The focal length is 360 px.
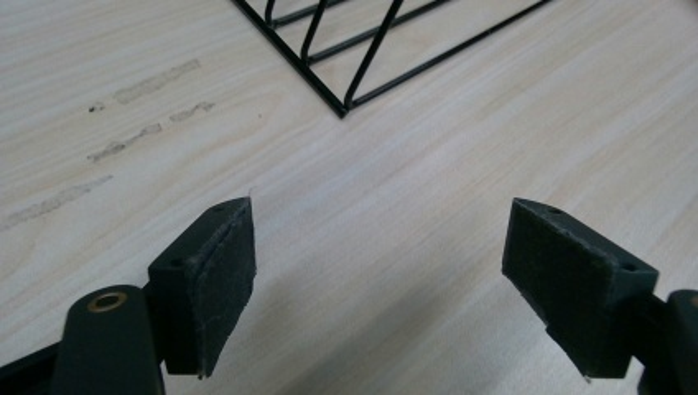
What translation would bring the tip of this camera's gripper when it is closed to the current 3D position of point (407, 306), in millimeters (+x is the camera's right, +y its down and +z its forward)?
(11, 31, 12)

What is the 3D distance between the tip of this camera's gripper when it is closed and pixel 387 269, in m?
0.026

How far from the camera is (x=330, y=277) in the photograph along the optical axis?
0.423 feet

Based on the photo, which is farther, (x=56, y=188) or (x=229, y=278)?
(x=56, y=188)

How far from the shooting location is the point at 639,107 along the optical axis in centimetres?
17.6

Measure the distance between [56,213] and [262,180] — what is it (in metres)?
0.076

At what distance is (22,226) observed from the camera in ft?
0.424

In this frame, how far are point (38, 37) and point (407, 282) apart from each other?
0.205 m

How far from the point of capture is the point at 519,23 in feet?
0.651

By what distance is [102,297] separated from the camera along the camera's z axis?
62 mm

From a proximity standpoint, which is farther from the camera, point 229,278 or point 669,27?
point 669,27

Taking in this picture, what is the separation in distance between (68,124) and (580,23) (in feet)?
0.869

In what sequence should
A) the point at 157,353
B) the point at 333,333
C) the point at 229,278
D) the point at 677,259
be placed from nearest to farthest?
the point at 157,353, the point at 229,278, the point at 333,333, the point at 677,259

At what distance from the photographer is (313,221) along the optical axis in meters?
0.138

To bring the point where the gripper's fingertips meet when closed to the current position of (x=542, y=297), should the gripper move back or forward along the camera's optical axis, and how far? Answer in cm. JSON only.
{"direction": "back", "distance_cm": 3.0}

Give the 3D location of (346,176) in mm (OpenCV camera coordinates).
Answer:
(-1, -9, 147)

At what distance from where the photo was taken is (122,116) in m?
0.153

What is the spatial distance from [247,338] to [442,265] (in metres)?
0.073

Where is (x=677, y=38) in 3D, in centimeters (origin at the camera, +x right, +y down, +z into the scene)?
(18.6, -9.0, 20.1)

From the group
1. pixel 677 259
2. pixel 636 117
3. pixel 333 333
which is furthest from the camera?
pixel 636 117

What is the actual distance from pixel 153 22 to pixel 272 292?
15.2cm

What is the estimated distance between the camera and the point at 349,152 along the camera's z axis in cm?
15.3

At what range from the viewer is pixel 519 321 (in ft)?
0.414

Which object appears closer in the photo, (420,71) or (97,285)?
(97,285)

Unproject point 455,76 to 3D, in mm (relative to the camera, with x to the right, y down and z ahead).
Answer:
(53, -60, 177)

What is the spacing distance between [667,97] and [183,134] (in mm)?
235

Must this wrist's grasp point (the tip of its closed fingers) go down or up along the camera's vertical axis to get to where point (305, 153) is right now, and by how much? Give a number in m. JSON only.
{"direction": "up", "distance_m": 0.026}
